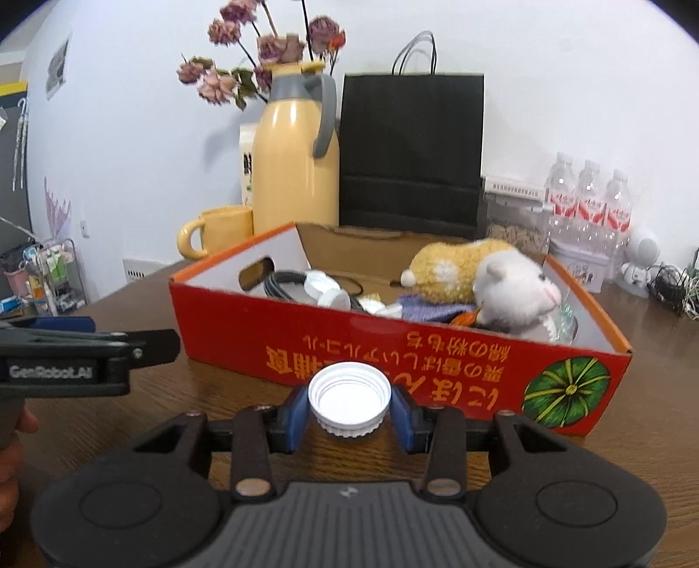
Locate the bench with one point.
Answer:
(612,455)

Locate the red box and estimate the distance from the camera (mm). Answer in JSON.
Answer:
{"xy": [393, 345], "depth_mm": 182}

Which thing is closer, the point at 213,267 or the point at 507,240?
the point at 213,267

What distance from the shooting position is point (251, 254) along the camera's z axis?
31.9cm

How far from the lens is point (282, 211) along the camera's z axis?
17.74 inches

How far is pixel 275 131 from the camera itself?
1.333ft

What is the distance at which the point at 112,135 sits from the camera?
33.37 inches

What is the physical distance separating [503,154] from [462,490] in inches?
25.24

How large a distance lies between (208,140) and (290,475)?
34.45 inches

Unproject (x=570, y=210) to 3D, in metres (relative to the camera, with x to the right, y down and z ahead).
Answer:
(0.399, -0.190, 0.469)

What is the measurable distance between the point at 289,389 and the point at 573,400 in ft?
0.627

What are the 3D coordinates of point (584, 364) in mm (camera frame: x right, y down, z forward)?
(134, 28, 149)

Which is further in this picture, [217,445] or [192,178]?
[192,178]

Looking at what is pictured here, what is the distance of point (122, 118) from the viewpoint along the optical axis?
802 mm

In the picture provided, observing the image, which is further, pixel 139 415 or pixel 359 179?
pixel 359 179

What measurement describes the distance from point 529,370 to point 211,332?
214 millimetres

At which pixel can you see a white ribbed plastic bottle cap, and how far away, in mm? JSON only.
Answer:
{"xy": [348, 399], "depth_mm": 137}

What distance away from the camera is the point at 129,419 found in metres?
0.182

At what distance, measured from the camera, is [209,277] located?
0.853ft

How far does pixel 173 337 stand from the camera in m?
0.153
